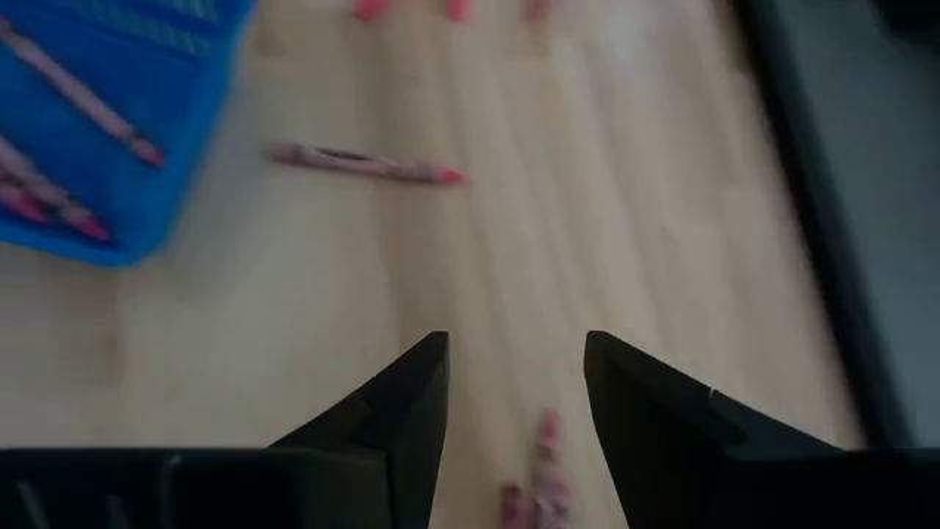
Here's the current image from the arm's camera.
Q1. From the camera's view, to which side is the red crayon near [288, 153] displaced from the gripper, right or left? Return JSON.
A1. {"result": "left"}

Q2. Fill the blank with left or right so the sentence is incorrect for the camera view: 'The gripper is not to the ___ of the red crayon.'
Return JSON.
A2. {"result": "right"}

